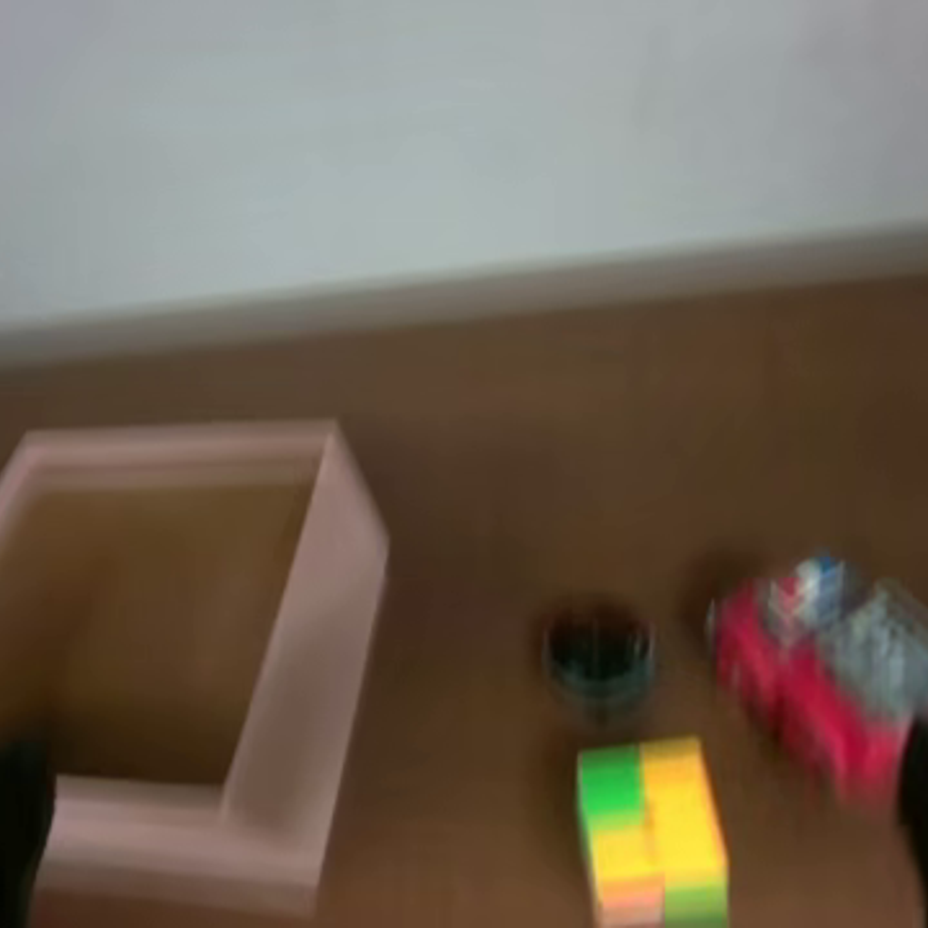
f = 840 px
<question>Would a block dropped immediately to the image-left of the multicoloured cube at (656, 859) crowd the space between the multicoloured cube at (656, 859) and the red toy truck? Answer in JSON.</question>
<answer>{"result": "no"}</answer>
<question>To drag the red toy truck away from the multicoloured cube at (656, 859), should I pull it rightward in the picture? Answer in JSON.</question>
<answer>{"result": "yes"}</answer>
